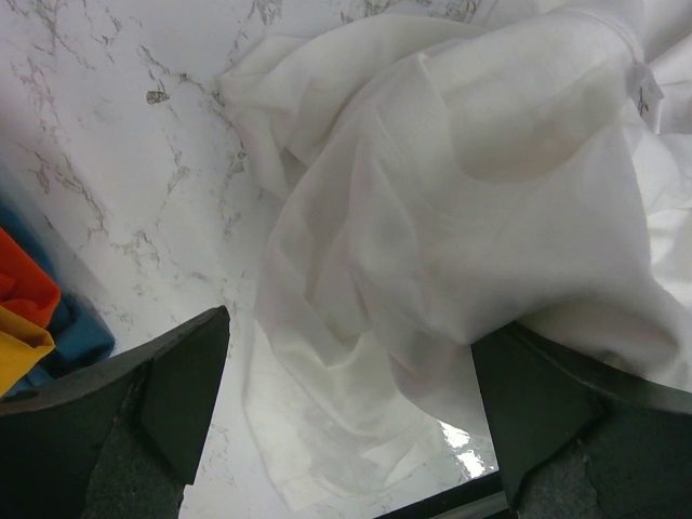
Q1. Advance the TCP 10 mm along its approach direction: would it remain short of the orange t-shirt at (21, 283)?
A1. Yes

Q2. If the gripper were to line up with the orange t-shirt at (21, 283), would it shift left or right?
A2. Left

